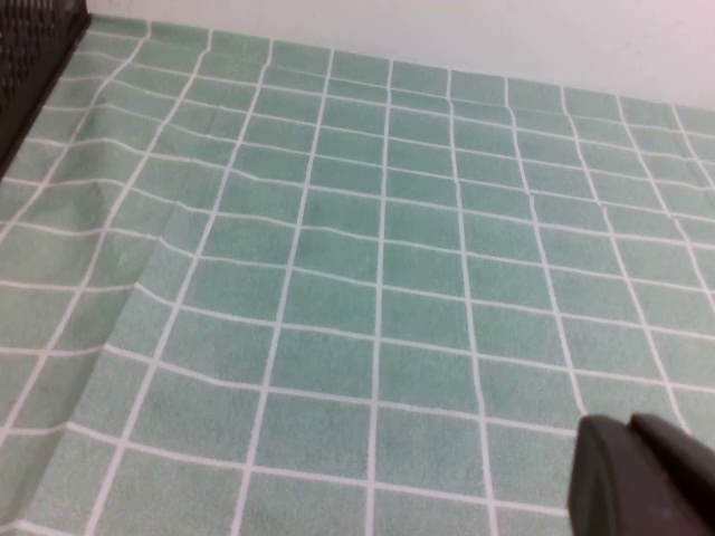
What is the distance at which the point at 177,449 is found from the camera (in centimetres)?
25.6

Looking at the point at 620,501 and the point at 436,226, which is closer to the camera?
the point at 620,501

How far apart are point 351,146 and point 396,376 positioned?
18.7cm

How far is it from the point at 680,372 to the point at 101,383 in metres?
0.270

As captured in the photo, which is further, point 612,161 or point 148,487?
point 612,161

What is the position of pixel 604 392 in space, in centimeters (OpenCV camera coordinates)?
(12.0, 5.5, 31.8)

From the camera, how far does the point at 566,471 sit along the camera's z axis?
0.281 metres

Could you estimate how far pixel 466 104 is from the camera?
0.503m

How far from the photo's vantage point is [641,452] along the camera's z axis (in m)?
0.098

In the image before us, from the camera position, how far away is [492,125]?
1.598 feet

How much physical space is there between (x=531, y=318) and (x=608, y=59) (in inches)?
11.51

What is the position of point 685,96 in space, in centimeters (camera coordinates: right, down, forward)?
(27.5, -14.7, 55.6)

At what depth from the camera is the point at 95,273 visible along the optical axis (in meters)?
0.313

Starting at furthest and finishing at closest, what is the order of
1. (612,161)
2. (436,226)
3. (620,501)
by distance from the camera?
1. (612,161)
2. (436,226)
3. (620,501)

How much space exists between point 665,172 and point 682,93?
11.8cm

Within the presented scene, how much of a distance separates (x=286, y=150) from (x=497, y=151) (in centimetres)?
14.7

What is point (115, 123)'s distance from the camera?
1.340 ft

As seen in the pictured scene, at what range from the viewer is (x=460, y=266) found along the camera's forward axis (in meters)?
0.367

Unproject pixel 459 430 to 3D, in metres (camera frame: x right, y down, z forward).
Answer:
(0.047, 0.066, 0.287)

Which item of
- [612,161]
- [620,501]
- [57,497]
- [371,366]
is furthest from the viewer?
[612,161]

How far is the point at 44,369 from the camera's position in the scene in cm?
26.9

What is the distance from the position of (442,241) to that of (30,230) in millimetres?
213

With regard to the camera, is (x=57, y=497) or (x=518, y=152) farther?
(x=518, y=152)
